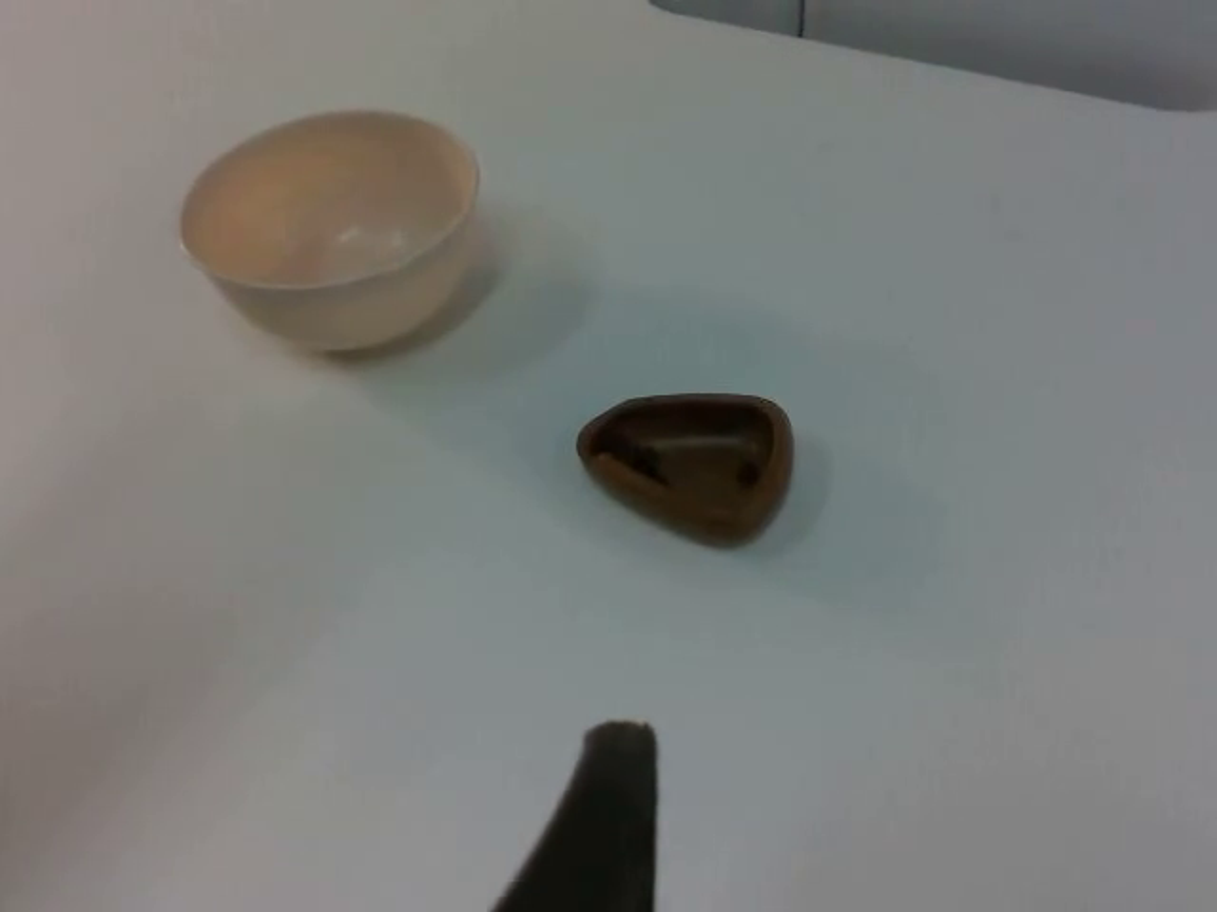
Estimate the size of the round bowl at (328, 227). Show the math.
Actual size ~ 13.9 cm
Edge pixels: (181, 231), (470, 231)
Apparent size = 470 - 181 = 289 px
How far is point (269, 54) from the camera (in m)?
0.797
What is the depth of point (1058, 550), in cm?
47.3
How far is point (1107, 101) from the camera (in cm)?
68.6
